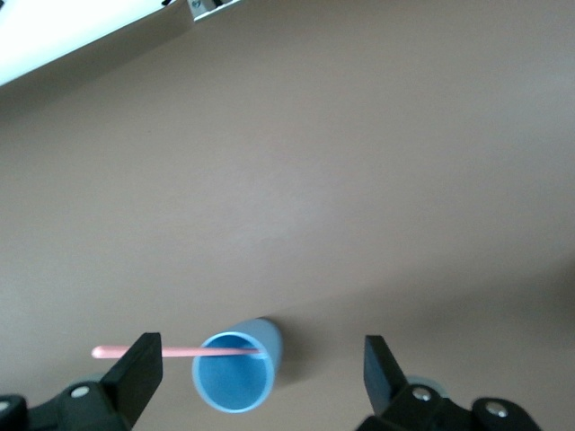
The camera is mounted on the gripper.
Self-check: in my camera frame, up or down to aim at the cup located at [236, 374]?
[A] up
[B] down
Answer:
[B] down
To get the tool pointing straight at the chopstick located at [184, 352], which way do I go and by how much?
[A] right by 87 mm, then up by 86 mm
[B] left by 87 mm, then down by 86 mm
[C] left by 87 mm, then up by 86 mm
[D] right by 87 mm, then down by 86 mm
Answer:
[B] left by 87 mm, then down by 86 mm
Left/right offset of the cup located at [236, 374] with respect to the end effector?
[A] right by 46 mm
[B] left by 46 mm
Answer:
[B] left by 46 mm
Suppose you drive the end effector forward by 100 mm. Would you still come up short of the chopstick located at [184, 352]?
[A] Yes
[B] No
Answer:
[A] Yes
